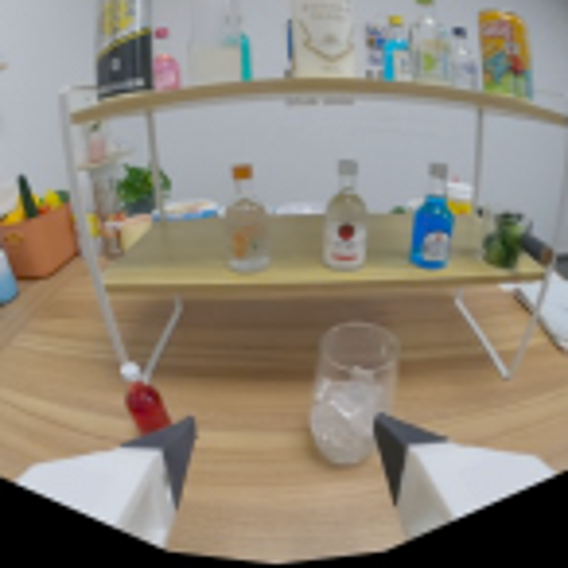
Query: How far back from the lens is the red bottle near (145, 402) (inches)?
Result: ~11.6 in
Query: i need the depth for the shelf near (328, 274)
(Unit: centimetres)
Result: ~30.9 cm
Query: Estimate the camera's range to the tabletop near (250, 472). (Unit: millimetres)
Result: ~292 mm
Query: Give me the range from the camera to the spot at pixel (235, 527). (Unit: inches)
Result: ~9.4 in
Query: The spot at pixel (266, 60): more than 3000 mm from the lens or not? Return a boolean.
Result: False
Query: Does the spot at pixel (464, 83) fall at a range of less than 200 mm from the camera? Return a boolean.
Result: False
